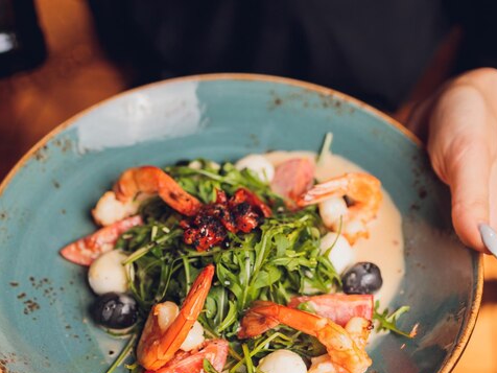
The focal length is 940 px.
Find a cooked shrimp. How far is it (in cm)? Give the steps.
Position in the image: (328, 334)
Opposite edges: (251, 308), (368, 368)
Apparent size = √((368 − 251)² + (368 − 308)²) = 131 px
Physical size ≈ 6.2 cm
Distance = focal length × physical size ÷ apparent size = 940 × 6.2 ÷ 131 = 44.5 cm
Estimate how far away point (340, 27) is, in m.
0.632
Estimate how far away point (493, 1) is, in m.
0.626
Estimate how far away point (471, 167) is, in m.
0.480
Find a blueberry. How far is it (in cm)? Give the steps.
Position in the image: (114, 310)
Opposite edges: (90, 308), (137, 313)
Apparent size = √((137 − 90)² + (313 − 308)²) = 47 px
Physical size ≈ 2.4 cm
Distance = focal length × physical size ÷ apparent size = 940 × 2.4 ÷ 47 = 48.0 cm
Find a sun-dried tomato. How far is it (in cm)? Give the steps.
Position in the image: (223, 218)
Opposite edges: (183, 237), (262, 202)
Apparent size = √((262 − 183)² + (237 − 202)²) = 86 px
Physical size ≈ 4.5 cm
Distance = focal length × physical size ÷ apparent size = 940 × 4.5 ÷ 86 = 49.2 cm
